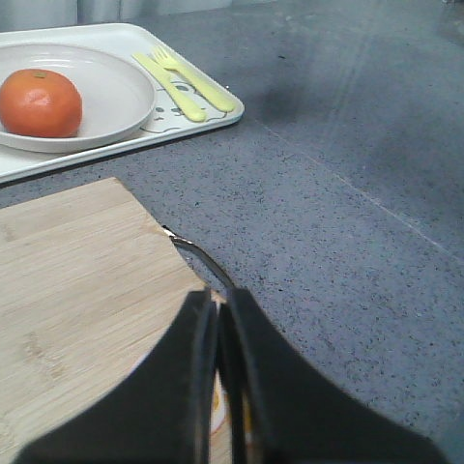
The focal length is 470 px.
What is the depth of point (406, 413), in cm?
29.4
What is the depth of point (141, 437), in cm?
6.1
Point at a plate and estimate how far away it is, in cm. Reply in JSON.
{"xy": [118, 94], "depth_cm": 52.8}
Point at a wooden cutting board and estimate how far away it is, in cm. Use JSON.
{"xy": [39, 299], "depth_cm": 29.6}
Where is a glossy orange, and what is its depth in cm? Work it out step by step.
Location: (39, 101)
Endpoints: (39, 70), (39, 136)
Size in the image = 136 - 70 = 66 px
Actual size ≈ 6.0 cm
Distance = focal length * actual size / size in the image = 470 * 6.0 / 66 = 42.7 cm
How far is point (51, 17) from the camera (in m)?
0.648
